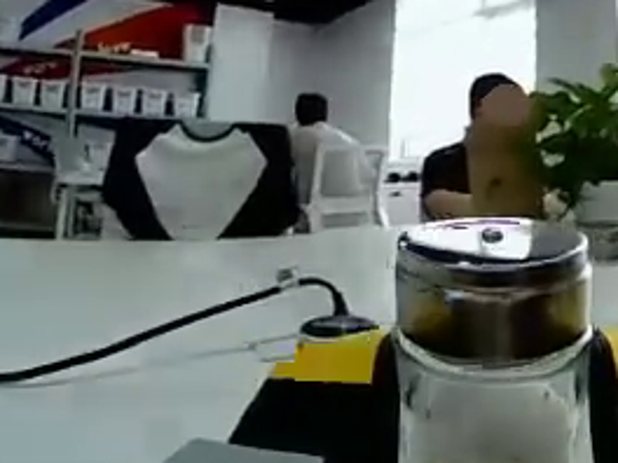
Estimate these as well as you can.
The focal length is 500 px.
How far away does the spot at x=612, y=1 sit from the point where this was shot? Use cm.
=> 212.8cm
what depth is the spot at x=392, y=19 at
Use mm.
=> 4156mm
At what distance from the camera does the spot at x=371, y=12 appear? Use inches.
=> 175.7in
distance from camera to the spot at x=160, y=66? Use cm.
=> 465.3cm
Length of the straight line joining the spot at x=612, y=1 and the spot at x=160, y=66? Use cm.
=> 410.1cm
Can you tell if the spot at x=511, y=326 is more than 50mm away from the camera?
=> Yes
